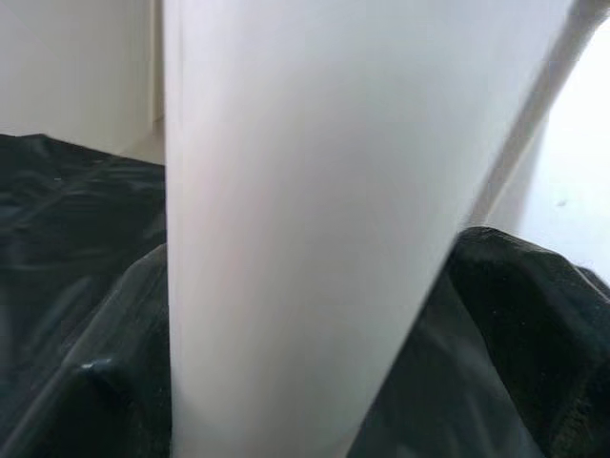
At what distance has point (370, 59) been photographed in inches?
2.62

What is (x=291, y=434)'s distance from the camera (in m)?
0.06

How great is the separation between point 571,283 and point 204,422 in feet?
0.21

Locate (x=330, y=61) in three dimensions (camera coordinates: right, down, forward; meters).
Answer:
(0.004, -0.029, 0.067)

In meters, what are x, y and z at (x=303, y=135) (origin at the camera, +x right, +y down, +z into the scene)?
(-0.001, -0.018, 0.074)

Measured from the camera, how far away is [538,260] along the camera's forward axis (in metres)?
0.07

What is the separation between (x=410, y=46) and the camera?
6.8cm

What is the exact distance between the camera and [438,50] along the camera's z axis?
0.237 feet

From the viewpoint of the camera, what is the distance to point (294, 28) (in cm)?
6.9

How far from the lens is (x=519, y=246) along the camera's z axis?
7.8 cm

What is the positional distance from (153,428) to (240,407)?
1.4 centimetres

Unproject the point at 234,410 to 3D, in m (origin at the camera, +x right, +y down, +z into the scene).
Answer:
(-0.012, 0.029, 0.063)

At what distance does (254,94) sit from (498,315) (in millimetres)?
68

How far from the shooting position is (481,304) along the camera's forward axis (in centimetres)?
8.0

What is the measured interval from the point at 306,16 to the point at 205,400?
67mm

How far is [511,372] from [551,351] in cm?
1.4

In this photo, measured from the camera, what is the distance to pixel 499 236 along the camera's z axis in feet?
0.25
